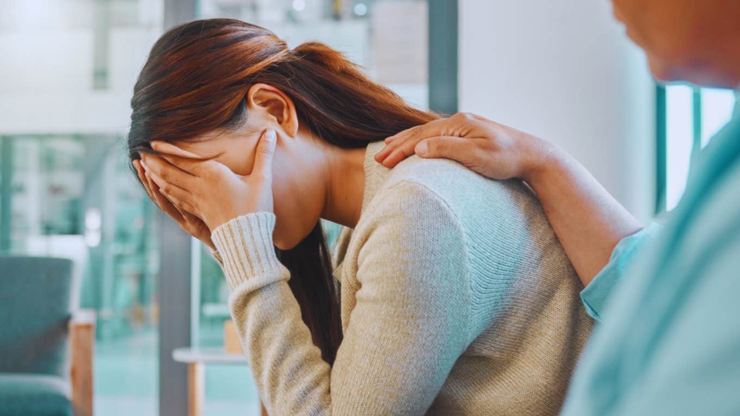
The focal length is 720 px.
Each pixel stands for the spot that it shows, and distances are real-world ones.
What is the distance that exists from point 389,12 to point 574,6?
0.84 metres

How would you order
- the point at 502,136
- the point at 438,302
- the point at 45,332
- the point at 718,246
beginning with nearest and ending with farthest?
the point at 718,246
the point at 438,302
the point at 502,136
the point at 45,332

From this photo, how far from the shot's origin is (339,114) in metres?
1.11

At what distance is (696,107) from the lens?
2574mm

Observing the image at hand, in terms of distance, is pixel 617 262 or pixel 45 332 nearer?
pixel 617 262

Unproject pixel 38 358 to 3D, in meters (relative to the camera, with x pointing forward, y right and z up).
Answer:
(2.63, -1.21, -0.55)

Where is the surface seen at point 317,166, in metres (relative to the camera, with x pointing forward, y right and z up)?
(1.09, -0.08, 0.06)

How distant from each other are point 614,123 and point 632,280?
2633 millimetres

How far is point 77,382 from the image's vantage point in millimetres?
2240

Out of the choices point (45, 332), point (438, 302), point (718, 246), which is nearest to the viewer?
point (718, 246)

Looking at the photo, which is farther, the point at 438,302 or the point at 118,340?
the point at 118,340

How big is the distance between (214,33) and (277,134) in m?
0.17

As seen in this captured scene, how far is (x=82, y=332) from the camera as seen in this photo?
2273 millimetres

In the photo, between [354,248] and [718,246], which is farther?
[354,248]

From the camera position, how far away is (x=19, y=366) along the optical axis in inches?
103

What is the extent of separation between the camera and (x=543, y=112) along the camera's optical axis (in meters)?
2.79

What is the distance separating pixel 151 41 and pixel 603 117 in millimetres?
2028

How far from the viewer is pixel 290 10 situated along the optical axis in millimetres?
3295

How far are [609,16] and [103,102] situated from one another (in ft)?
7.38

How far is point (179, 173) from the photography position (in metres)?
1.03

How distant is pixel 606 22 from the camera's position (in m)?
2.77

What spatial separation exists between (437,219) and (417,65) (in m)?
2.48

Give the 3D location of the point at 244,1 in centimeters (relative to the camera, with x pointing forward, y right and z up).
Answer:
(330, -57, 95)
